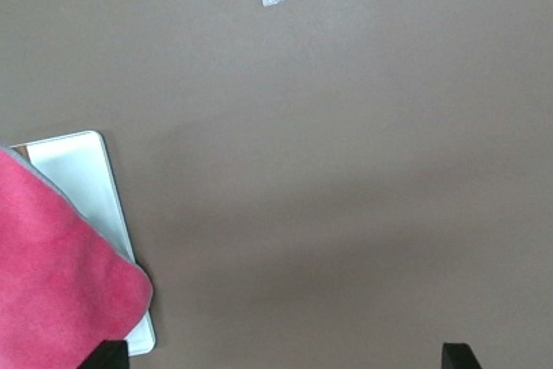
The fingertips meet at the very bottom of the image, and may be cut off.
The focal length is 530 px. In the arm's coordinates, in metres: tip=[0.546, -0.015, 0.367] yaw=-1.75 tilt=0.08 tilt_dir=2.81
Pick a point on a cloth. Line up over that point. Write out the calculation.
Cloth: at (32, 277)
Spot straight below the gripper: (315, 154)
Offset right in the picture ≈ -0.229 m
Offset up in the picture ≈ -0.075 m
Picture right, in the arm's axes = (cos(yaw), sin(yaw)) = (cos(-1.75), sin(-1.75)) = (-0.178, -0.984)
Picture up, in the arm's axes = (-sin(yaw), cos(yaw)) = (0.984, -0.178)
Move = offset right × picture right + offset up × picture up = -0.229 × (-0.178, -0.984) + (-0.075) × (0.984, -0.178) = (-0.033, 0.239) m
Goal = tip + move = (0.546, -0.015) + (-0.033, 0.239) = (0.513, 0.224) m
Distance to move = √((-0.033)² + 0.239²) = 0.241 m
Lined up before the move (within 0.02 m)? 0.241 ≥ 0.02, so no
